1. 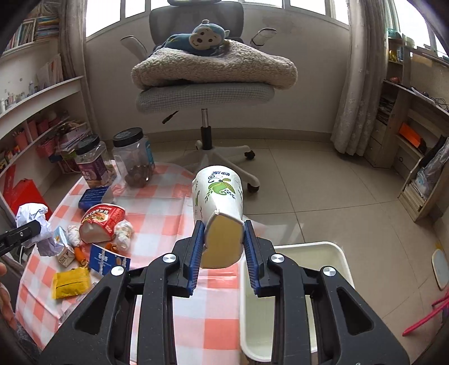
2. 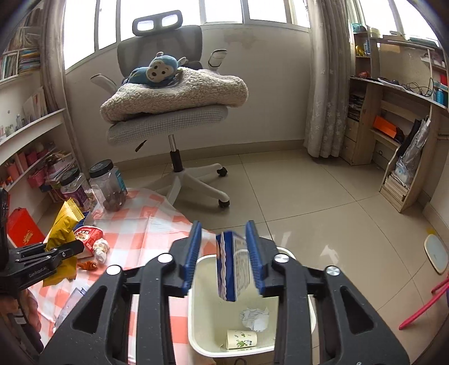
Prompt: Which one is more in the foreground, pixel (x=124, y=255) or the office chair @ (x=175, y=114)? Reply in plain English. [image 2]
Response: Should be pixel (x=124, y=255).

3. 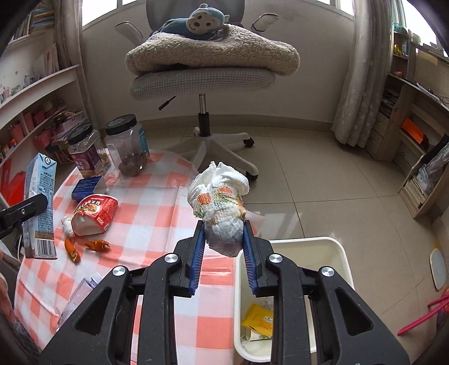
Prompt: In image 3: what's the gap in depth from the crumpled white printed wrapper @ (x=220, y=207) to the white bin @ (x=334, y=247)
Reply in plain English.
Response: About 0.180 metres.

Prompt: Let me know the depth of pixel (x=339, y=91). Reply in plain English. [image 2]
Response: About 0.905 metres.

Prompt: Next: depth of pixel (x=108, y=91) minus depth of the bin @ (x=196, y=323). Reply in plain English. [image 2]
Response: The gap is 0.394 metres.

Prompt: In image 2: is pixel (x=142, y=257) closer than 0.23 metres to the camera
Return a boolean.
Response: False

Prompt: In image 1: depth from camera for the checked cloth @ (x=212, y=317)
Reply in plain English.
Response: The camera is 0.219 metres from the checked cloth @ (x=212, y=317).

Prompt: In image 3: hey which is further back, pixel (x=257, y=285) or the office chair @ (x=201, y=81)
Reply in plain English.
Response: the office chair @ (x=201, y=81)

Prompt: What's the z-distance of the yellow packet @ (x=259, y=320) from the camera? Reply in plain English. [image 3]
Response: About 0.346 metres from the camera.

